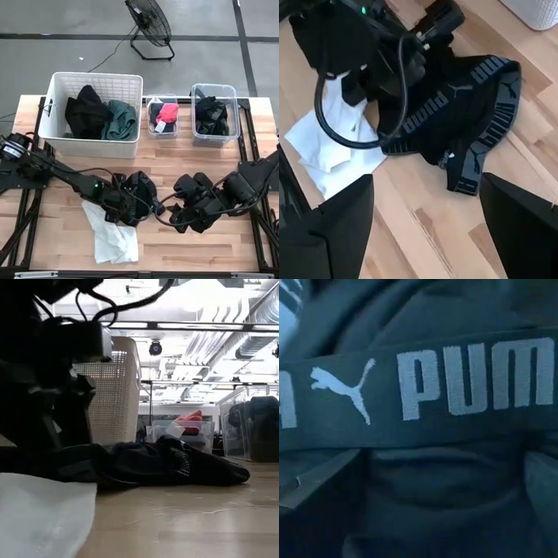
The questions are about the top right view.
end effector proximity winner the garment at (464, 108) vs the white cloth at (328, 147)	The garment
